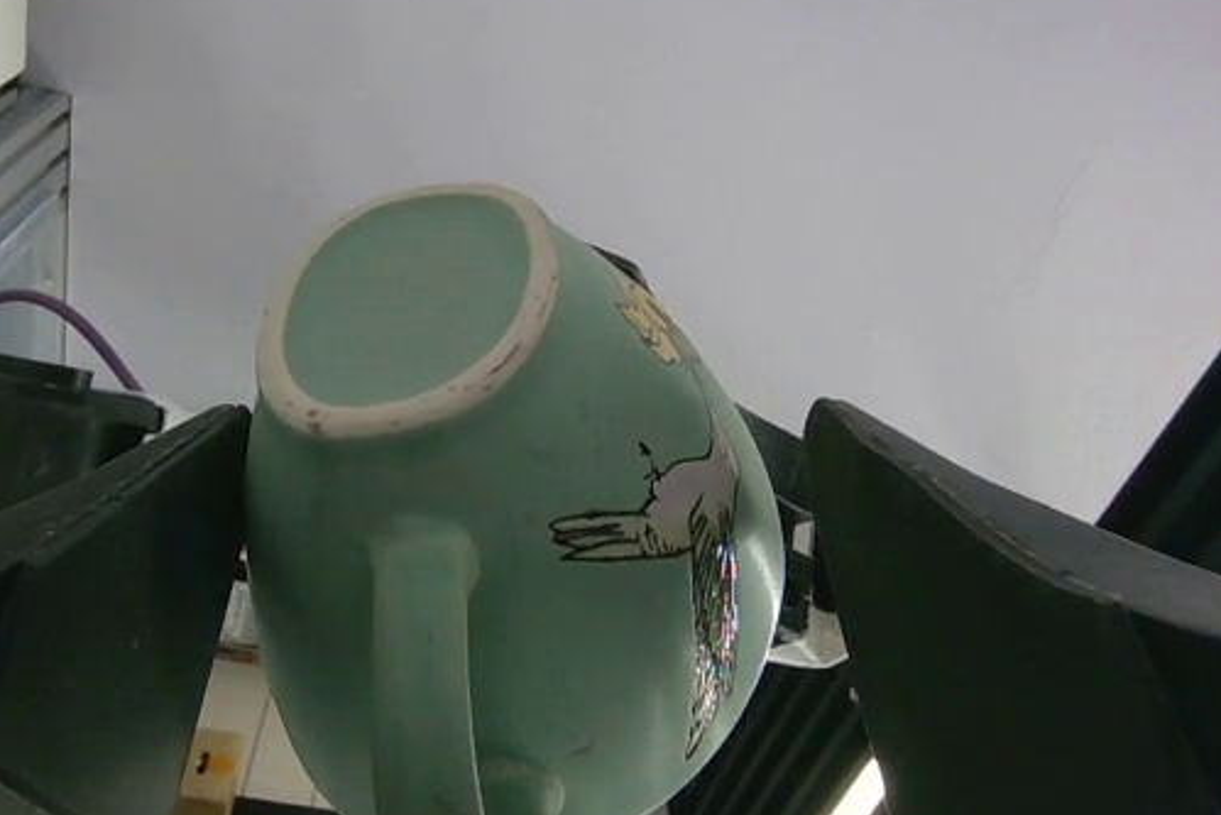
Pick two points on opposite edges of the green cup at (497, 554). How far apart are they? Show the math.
Actual size ≈ 8.6 cm
Opposite edges: (303, 265), (662, 799)
Size in pixels = √((662 - 303)² + (799 - 265)²) = 643 px
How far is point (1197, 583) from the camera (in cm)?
7.8
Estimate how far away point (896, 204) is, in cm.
71.2
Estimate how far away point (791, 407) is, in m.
0.805
